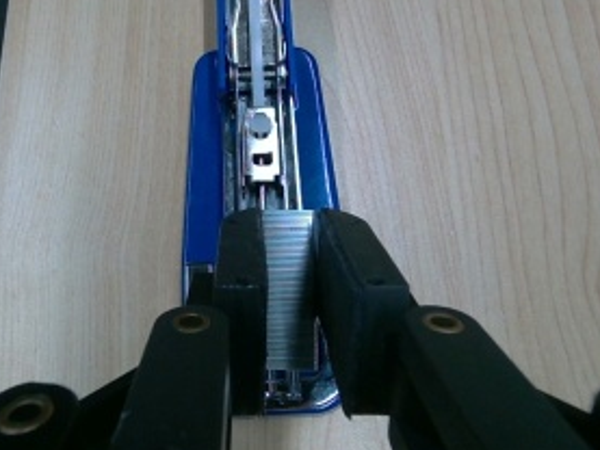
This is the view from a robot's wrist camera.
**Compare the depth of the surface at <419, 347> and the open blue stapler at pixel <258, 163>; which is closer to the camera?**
The surface at <419, 347>.

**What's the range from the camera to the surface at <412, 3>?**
About 0.202 metres.

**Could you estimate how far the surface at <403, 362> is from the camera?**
About 0.074 metres.

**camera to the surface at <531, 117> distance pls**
About 0.192 metres.

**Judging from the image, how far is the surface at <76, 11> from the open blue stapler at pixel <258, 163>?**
About 0.115 metres.

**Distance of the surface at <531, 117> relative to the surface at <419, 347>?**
About 0.155 metres.

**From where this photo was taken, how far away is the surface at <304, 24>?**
About 0.195 metres.

